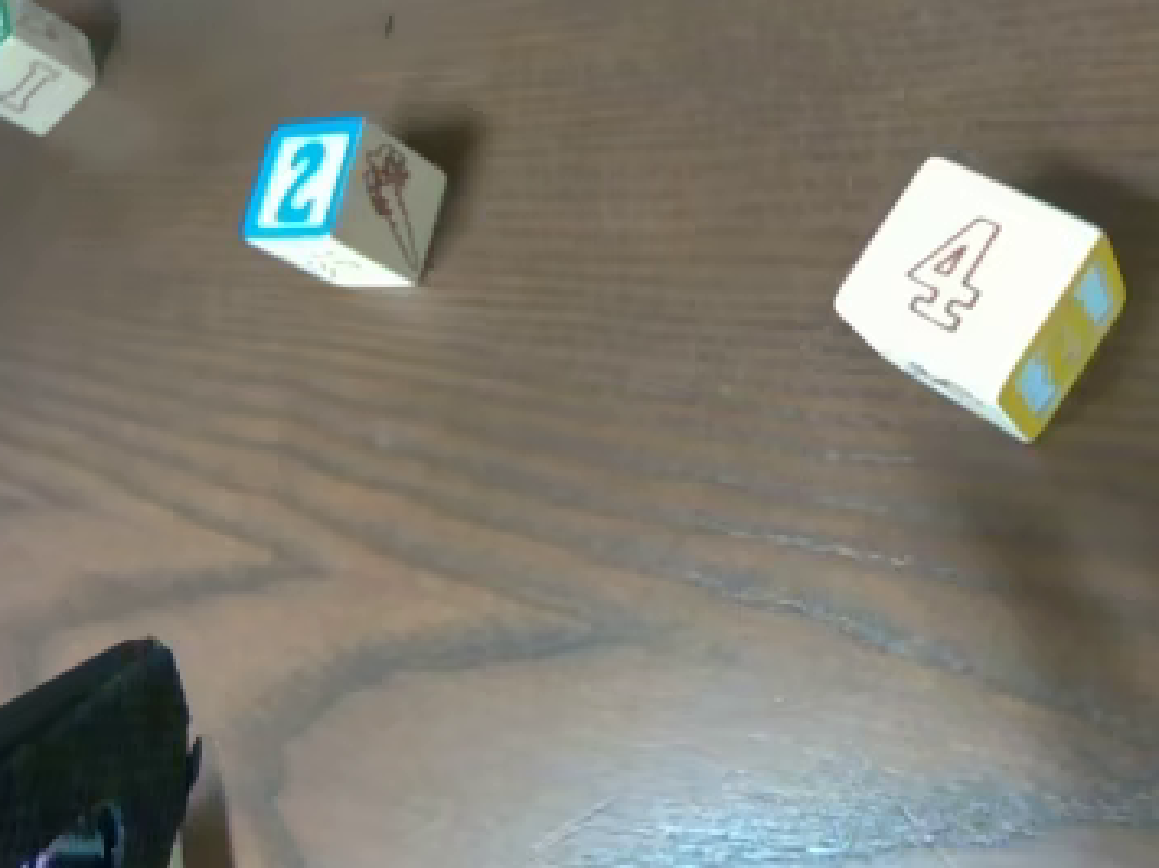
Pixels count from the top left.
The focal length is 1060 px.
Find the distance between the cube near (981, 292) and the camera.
about 0.16 m
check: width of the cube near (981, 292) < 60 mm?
yes
